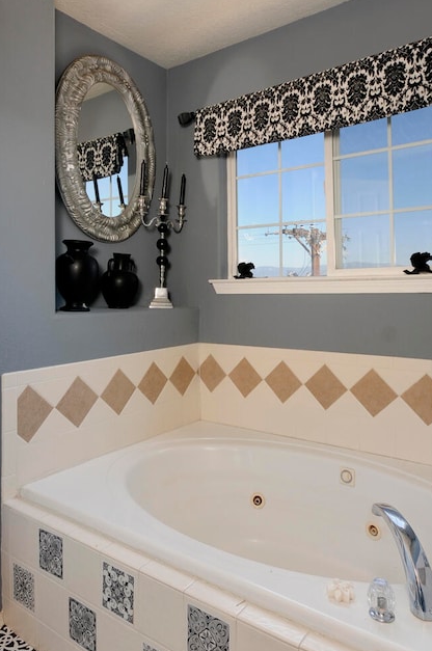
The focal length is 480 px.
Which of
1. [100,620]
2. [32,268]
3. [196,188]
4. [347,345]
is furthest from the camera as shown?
[196,188]

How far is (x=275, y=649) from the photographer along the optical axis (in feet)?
3.89

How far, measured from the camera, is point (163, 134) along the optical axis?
9.39ft

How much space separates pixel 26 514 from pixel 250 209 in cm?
184

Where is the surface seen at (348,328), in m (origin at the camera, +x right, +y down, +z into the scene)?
(0.64, 0.01, 2.31)

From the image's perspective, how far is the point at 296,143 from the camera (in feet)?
8.22

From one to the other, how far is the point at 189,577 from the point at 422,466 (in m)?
1.18

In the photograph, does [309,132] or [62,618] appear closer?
[62,618]

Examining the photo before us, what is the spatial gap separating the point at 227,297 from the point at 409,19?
1.60m

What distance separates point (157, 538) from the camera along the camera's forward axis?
1.51 metres

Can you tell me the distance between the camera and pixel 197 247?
2.81 m

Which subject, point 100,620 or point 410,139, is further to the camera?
point 410,139

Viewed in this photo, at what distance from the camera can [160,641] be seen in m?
1.40

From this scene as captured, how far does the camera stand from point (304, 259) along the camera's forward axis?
252 centimetres

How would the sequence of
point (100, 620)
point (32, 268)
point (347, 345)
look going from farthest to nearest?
point (347, 345) > point (32, 268) > point (100, 620)

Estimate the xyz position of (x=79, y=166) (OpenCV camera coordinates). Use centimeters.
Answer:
(-68, -80, 233)

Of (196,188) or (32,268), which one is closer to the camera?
(32,268)

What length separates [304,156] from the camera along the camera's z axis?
97.6 inches

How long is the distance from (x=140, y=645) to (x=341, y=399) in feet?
4.31

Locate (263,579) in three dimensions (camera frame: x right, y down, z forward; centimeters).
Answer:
(12, 65, 130)

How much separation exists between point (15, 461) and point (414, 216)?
1997mm

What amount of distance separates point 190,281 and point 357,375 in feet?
3.64

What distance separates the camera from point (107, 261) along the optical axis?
102 inches
